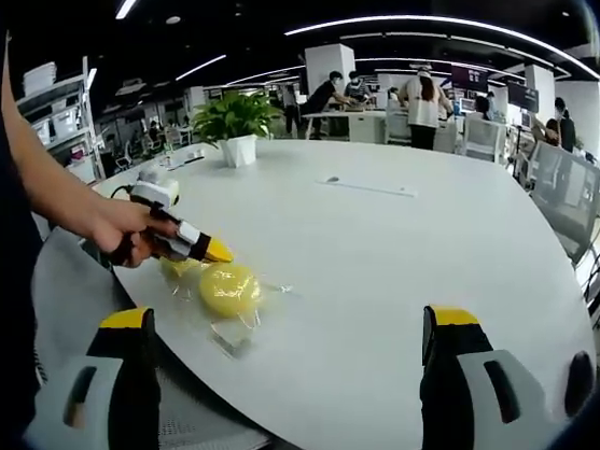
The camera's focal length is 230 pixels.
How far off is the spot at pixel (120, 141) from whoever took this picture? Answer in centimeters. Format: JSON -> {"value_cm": 430.7}
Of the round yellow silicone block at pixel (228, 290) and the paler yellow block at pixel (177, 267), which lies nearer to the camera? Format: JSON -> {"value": "round yellow silicone block"}
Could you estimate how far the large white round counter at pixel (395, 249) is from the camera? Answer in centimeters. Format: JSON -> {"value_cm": 36.9}
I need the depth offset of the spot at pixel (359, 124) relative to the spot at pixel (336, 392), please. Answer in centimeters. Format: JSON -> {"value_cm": 272.2}
